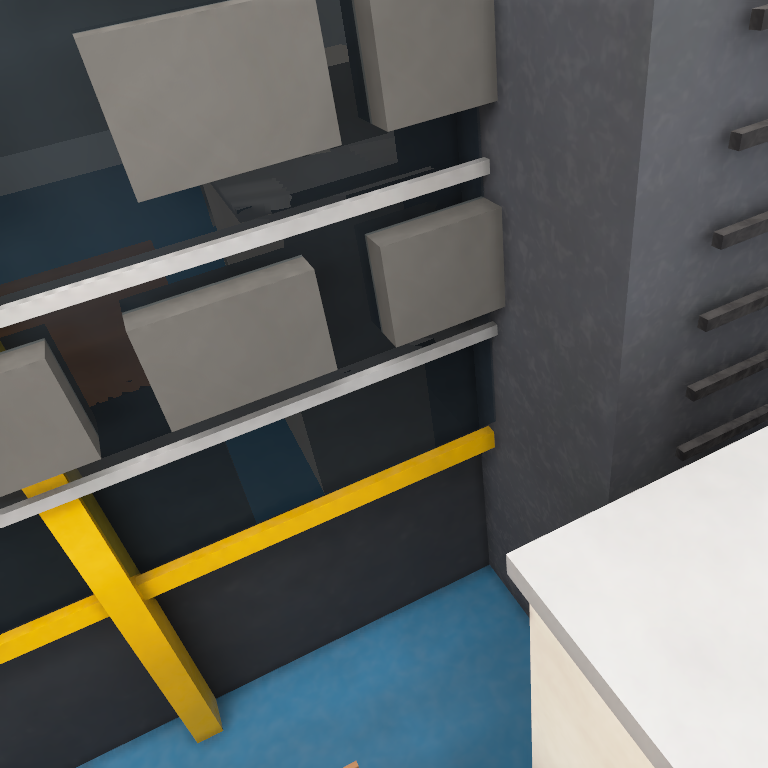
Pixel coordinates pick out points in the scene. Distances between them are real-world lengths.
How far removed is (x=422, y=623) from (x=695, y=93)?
1.759 meters

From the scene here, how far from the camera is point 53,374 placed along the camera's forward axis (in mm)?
1130

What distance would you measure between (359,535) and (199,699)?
0.644 metres

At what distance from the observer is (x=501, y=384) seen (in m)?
1.655

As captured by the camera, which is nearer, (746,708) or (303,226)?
(746,708)

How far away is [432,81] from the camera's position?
1143 mm

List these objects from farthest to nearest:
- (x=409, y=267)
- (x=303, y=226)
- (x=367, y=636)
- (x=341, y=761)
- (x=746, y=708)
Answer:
(x=367, y=636) → (x=341, y=761) → (x=409, y=267) → (x=303, y=226) → (x=746, y=708)

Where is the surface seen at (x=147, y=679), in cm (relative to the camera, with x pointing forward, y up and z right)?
(187.1, -85.9, -68.7)

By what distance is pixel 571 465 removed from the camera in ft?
4.805

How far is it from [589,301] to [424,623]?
1382 millimetres

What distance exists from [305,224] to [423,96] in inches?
12.33

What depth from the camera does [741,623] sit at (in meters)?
0.693

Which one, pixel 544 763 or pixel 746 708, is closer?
pixel 746 708

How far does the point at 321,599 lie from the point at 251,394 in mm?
953

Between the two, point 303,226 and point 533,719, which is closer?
point 533,719

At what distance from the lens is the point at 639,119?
910mm

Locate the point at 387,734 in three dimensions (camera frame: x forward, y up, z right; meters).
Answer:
(1.882, -1.025, 0.010)

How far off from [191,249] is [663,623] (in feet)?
3.111

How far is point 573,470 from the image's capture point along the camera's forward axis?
4.805 ft

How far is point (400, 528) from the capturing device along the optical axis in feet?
6.542

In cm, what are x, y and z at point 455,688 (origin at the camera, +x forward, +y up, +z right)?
(196.0, -92.7, 21.8)

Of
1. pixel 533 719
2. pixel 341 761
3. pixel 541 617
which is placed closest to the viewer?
pixel 541 617

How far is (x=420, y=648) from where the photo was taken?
2081 mm
